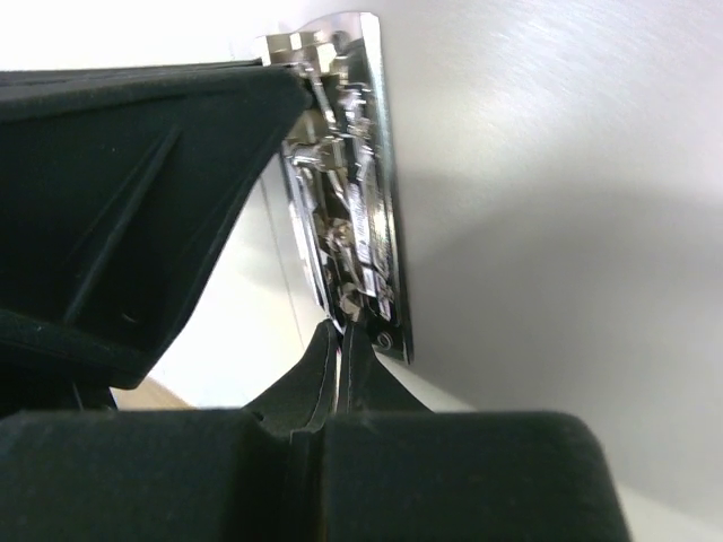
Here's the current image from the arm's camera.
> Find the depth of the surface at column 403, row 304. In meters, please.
0.130m
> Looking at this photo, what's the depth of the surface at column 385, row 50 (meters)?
0.099m
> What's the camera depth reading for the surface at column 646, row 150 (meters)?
0.078m
